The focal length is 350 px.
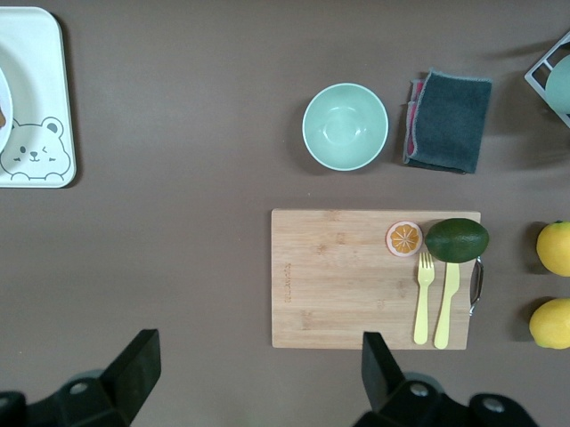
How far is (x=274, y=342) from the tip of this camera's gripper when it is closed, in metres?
0.455

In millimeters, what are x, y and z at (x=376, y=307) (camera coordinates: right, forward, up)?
(148, 571, -154)

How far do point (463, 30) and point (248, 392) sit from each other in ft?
2.266

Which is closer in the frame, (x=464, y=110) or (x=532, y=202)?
(x=464, y=110)

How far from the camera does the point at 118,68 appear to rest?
53.1cm

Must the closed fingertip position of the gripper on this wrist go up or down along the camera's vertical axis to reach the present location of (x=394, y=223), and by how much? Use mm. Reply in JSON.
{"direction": "up", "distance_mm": 46}

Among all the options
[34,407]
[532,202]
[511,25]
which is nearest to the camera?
[34,407]

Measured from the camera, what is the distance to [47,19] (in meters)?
0.516

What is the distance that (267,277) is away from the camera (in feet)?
1.902

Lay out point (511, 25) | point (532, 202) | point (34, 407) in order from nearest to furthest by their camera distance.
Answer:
point (34, 407) → point (511, 25) → point (532, 202)

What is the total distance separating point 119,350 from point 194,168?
35.5 centimetres

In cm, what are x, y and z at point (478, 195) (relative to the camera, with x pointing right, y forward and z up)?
(30.5, 54.6, 3.1)

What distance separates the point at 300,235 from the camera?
55.4 cm

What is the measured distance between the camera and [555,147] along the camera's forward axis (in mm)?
530

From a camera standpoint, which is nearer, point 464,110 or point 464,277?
point 464,110

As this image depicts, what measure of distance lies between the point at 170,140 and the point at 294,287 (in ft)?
1.018

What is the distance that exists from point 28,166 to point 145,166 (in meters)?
0.193

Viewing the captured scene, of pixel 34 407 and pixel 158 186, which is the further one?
pixel 158 186

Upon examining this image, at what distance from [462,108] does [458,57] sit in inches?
3.14

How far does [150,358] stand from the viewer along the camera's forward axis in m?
0.141

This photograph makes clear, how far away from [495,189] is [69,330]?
76.3 cm

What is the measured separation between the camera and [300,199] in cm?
55.6

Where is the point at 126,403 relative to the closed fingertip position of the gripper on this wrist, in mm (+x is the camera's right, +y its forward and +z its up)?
(-45, -46, -5)

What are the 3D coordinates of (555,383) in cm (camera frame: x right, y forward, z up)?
(46.7, 59.6, -29.5)

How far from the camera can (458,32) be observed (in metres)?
0.507

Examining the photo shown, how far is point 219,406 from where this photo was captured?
24.57 inches

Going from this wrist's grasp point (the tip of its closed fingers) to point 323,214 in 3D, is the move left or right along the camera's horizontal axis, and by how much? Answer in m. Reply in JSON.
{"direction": "right", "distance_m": 0.069}
